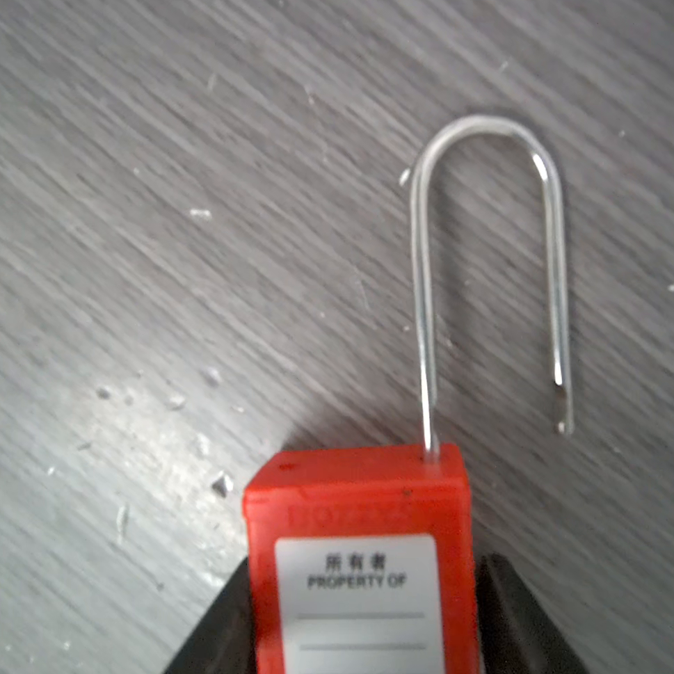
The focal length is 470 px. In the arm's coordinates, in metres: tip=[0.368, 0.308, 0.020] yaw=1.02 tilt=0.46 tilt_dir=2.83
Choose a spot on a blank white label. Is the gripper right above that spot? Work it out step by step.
Blank white label: pixel (362, 624)
Going straight down, the gripper lands at: (370, 578)
Error right in the image ~ 0.000 m
Error up in the image ~ 0.002 m
Image right, in the arm's axes = (cos(yaw), sin(yaw)) = (cos(1.02), sin(1.02)) = (0.523, 0.852)
Image up, in the arm's axes = (-sin(yaw), cos(yaw)) = (-0.852, 0.523)
Move = error right * image right + error up * image up = 0.000 * (0.523, 0.852) + 0.002 * (-0.852, 0.523) = (-0.002, 0.001) m
Goal = tip + move = (0.368, 0.308) + (-0.002, 0.001) = (0.366, 0.309) m
Distance to move = sqrt((-0.002)**2 + 0.001**2) = 0.002 m
Lined up (within 0.02 m)? 0.002 < 0.02, so yes
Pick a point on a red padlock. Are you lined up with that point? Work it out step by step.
Red padlock: pixel (362, 563)
Going straight down, the gripper lands at: (370, 578)
Error right in the image ~ 0.000 m
Error up in the image ~ 0.012 m
Image right, in the arm's axes = (cos(yaw), sin(yaw)) = (cos(1.02), sin(1.02)) = (0.523, 0.852)
Image up, in the arm's axes = (-sin(yaw), cos(yaw)) = (-0.852, 0.523)
Move = error right * image right + error up * image up = 0.000 * (0.523, 0.852) + 0.012 * (-0.852, 0.523) = (-0.010, 0.006) m
Goal = tip + move = (0.368, 0.308) + (-0.010, 0.006) = (0.358, 0.314) m
Distance to move = sqrt((-0.010)**2 + 0.006**2) = 0.012 m
Lined up (within 0.02 m)? 0.012 < 0.02, so yes
